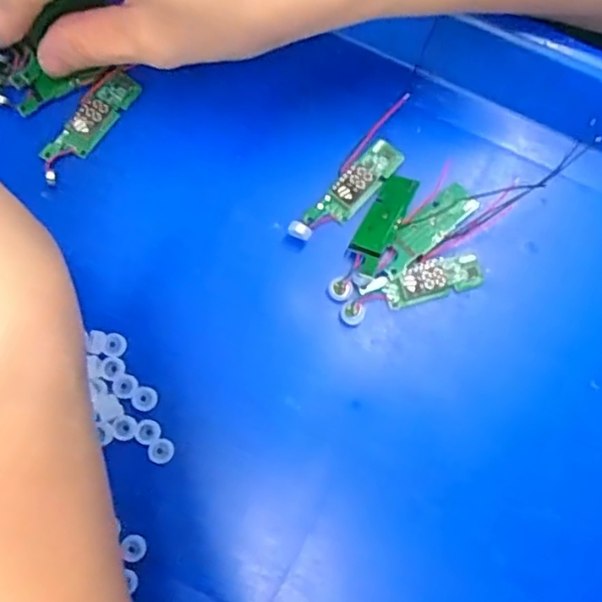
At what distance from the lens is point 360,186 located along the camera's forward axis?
0.23 meters

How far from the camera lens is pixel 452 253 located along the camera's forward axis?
22.3 centimetres

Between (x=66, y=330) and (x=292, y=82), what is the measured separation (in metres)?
0.13

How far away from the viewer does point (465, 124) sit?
239 millimetres

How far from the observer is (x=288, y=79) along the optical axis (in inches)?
9.32

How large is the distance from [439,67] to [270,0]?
81 millimetres

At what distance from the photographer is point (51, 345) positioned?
14.4 cm

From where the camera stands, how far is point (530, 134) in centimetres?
23.8

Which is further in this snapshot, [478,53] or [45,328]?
[478,53]

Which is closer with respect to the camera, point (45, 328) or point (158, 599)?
point (45, 328)

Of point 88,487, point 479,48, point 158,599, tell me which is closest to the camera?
point 88,487

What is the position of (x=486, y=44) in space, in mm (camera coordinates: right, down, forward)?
(65, -90, 225)

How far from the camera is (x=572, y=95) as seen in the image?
22.6cm

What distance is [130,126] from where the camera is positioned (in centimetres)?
23.3

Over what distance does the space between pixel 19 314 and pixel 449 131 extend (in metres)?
0.17

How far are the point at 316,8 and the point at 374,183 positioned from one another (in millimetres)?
64

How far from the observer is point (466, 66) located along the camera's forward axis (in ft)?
0.77

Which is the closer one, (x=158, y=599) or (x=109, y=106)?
(x=158, y=599)

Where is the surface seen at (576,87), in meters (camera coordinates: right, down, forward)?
(0.095, -0.074, 0.223)

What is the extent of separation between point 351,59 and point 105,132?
0.306 feet

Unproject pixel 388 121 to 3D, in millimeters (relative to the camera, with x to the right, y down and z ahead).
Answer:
(32, -65, 234)

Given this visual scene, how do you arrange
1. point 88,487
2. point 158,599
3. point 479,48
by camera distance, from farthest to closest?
point 479,48
point 158,599
point 88,487

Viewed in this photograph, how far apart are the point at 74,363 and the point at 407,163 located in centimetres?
13.8
